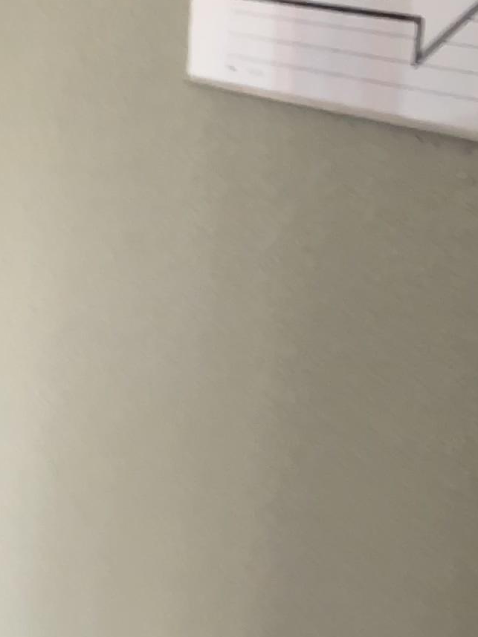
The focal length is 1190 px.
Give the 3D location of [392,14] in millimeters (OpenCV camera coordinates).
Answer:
(81, -161, 621)

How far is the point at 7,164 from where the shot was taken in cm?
86

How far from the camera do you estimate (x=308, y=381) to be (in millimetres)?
718

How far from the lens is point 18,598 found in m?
0.96

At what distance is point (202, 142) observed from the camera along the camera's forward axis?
733 millimetres

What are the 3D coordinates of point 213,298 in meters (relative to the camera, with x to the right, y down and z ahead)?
(-0.02, -0.01, 0.75)

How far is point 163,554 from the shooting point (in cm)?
84

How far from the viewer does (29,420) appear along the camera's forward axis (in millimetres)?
905

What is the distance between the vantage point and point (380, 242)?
66 cm

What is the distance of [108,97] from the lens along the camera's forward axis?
30.7 inches

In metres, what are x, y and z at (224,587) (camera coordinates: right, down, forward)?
(-0.01, 0.17, 0.80)

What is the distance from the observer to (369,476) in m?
0.70
